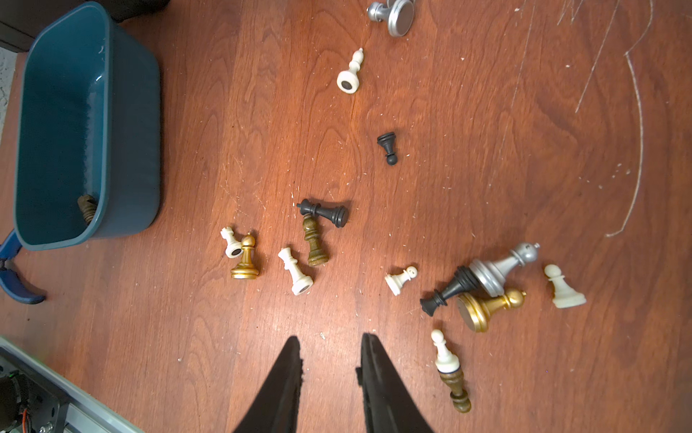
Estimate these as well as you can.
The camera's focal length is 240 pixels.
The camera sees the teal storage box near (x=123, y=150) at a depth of 9.6 inches.
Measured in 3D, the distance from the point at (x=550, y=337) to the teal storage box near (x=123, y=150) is 15.4 inches.
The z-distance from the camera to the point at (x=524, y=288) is 6.6 inches.
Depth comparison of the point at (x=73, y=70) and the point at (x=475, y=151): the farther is the point at (x=73, y=70).
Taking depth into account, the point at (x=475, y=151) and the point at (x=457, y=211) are 1.8 inches apart.
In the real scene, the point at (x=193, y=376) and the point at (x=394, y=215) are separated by 10.2 inches, point to point.
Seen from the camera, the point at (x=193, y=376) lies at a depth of 10.0 inches.
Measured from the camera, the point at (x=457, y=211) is 7.3 inches away.
